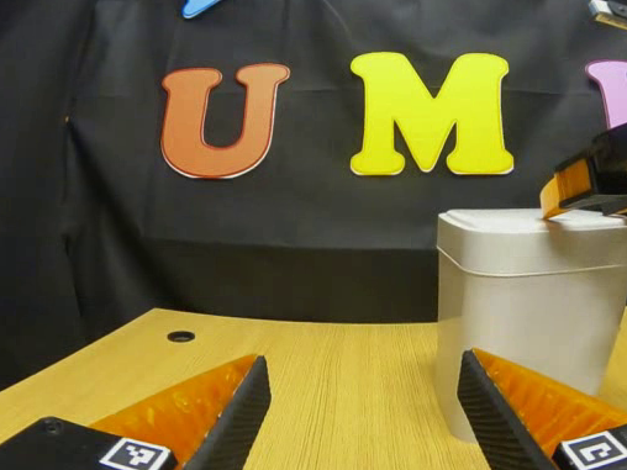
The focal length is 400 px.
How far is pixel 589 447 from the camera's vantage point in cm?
6.4

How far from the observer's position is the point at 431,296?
0.741 meters

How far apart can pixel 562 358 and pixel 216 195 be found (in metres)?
0.681

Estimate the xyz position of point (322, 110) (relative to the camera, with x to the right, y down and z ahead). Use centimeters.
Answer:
(1.4, -28.6, 76.5)

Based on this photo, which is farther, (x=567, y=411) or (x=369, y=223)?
(x=369, y=223)

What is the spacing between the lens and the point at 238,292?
79.0 centimetres

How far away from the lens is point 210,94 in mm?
776

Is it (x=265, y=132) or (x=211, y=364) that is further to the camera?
(x=265, y=132)

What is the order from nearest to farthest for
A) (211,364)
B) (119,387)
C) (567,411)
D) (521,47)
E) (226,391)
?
1. (567,411)
2. (226,391)
3. (119,387)
4. (211,364)
5. (521,47)

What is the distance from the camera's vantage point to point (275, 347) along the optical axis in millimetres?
628

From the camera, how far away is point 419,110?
0.733m

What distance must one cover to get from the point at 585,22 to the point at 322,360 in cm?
100.4

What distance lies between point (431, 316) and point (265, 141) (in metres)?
0.520

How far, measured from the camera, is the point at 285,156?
0.772 meters

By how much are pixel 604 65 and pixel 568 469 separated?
37.46 inches

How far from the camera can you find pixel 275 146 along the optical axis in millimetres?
774

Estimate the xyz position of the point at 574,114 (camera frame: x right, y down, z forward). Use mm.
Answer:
(558, -289, 676)

